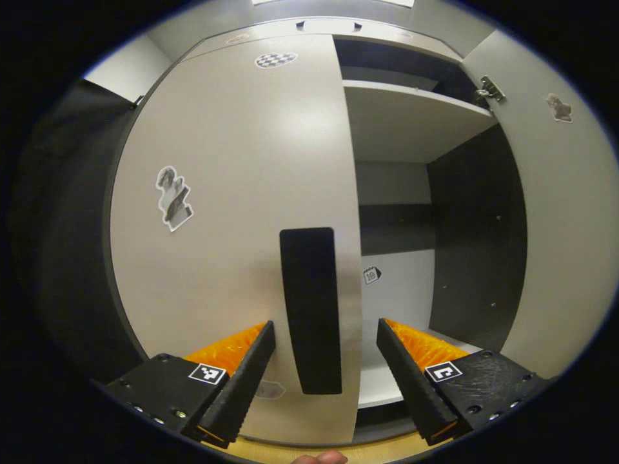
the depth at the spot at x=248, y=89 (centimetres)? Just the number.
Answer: 14.3
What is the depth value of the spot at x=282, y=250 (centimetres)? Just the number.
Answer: 10.7
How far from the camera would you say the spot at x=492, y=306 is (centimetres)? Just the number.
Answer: 22.0
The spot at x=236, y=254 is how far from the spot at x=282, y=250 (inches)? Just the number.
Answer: 2.0
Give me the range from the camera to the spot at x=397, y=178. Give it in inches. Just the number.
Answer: 17.0
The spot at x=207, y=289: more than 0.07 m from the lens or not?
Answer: yep
